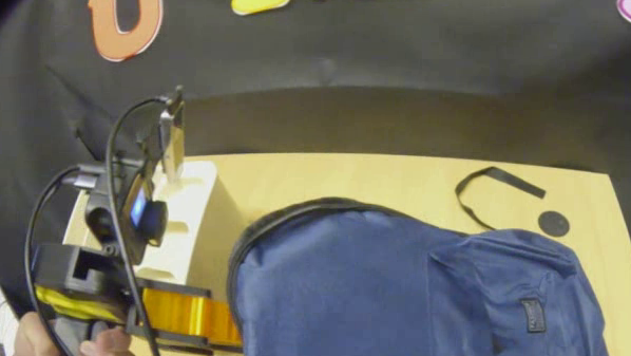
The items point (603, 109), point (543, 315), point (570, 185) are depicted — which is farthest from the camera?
point (570, 185)

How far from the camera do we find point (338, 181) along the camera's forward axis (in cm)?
64.0

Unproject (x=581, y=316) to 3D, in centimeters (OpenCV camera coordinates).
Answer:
(30.8, 17.8, 27.8)

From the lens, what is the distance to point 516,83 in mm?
422

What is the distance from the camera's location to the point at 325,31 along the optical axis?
0.50 m

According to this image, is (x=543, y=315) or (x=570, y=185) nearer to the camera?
(x=543, y=315)

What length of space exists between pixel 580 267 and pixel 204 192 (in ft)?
1.69

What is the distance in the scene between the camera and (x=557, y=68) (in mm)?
368

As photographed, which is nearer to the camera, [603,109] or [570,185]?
[603,109]

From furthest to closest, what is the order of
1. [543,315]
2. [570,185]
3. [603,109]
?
[570,185] → [603,109] → [543,315]

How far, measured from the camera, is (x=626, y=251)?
36.3 cm

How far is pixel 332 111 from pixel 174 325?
0.51 meters

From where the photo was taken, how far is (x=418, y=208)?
54.2 centimetres

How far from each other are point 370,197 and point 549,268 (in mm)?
328

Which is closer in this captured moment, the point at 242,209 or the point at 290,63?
the point at 290,63

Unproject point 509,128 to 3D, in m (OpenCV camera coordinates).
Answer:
(0.310, -0.107, 0.498)

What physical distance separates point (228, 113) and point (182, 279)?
428 millimetres

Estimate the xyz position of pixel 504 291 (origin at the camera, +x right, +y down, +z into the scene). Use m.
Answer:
(0.225, 0.152, 0.341)

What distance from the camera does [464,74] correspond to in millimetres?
450

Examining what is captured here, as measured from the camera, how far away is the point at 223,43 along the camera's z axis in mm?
576

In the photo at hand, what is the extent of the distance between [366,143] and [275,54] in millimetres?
261

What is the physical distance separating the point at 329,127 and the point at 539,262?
448 mm

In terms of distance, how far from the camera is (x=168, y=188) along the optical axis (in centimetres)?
45.5
